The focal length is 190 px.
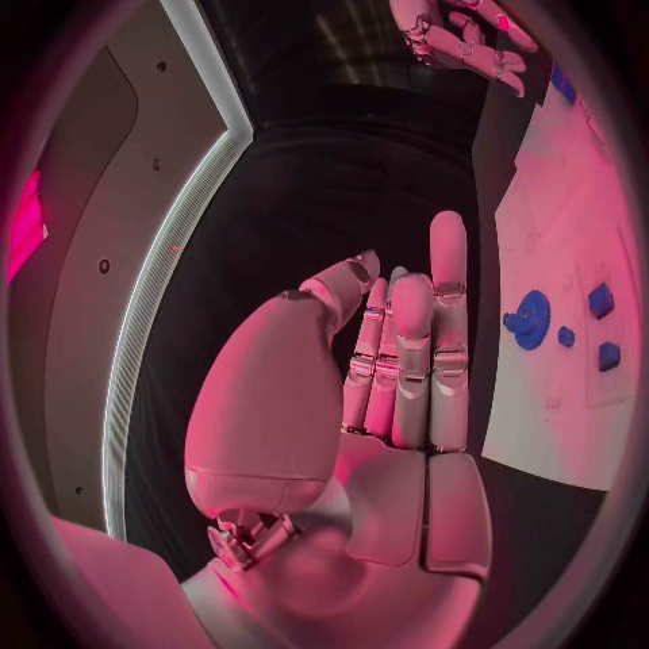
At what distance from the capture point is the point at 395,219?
2.344ft

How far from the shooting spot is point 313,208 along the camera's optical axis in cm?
87.7

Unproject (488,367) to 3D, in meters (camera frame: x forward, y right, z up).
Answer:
(0.235, 0.277, -0.058)

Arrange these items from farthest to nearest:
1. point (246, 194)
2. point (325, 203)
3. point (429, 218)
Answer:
point (246, 194)
point (325, 203)
point (429, 218)

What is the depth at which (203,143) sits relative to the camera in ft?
4.31

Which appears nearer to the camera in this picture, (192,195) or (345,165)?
(345,165)

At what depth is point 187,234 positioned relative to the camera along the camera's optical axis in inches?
51.84

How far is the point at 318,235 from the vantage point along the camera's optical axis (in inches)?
32.06

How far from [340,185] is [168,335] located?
54.83 inches

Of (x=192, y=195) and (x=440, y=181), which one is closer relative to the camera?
(x=440, y=181)

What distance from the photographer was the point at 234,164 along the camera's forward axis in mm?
1499

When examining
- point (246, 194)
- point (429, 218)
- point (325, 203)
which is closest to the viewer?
point (429, 218)

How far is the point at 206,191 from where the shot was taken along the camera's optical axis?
1398 millimetres

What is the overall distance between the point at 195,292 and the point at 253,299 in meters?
0.56

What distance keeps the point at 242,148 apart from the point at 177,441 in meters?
2.34

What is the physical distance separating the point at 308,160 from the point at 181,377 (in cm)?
137.5

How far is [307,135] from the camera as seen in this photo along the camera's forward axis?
3.797 ft

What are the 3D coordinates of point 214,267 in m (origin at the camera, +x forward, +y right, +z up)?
(1.032, -0.725, 0.300)

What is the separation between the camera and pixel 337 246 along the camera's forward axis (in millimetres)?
766

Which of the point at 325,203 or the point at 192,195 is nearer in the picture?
the point at 325,203

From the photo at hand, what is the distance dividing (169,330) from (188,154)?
1.47 metres

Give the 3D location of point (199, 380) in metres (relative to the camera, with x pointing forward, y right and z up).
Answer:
(0.838, -0.691, -0.243)

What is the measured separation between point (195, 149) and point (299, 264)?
181.9 centimetres
